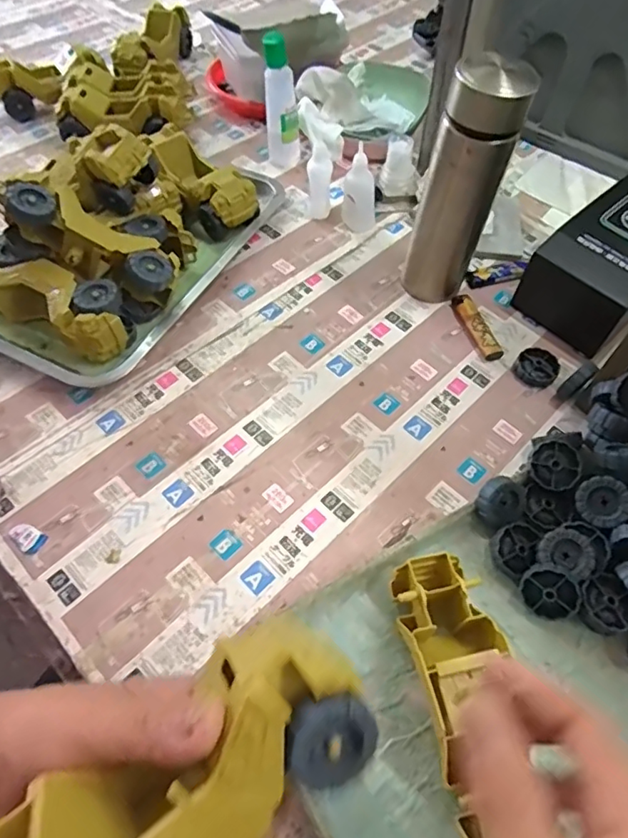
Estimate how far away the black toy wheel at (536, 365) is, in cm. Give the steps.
Endpoints: (517, 356), (556, 379)
Actual span: about 4.2 cm
Span in pixels = sqrt((556 - 517)^2 + (379 - 356)^2) = 45 px
Focal length: about 550 px
Depth = focal length * actual span / span in pixels = 550 * 4.2 / 45 = 51.3 cm
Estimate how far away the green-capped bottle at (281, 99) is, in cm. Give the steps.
Endpoints: (276, 31), (285, 169)
Actual span: about 16.5 cm
Span in pixels = sqrt((285 - 276)^2 + (169 - 31)^2) = 138 px
Depth = focal length * actual span / span in pixels = 550 * 16.5 / 138 = 65.8 cm
